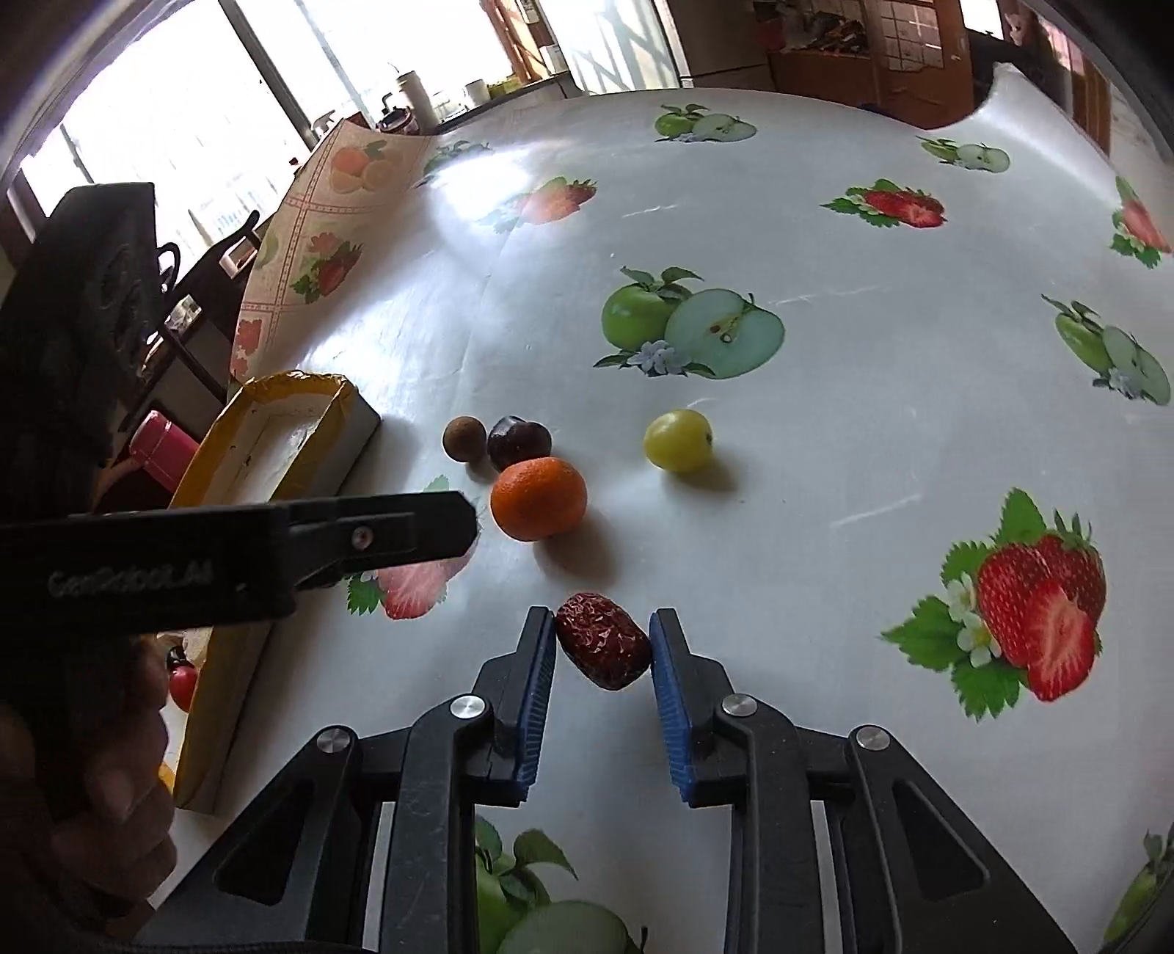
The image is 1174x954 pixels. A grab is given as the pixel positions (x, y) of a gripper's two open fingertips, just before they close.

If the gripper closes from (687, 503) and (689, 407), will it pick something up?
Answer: Yes

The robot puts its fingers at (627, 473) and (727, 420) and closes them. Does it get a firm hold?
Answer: Yes

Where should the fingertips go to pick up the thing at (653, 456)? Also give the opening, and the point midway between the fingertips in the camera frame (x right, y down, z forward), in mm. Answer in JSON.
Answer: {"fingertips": [[600, 461], [765, 436]], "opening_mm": 67, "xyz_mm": [32, -22, 175]}

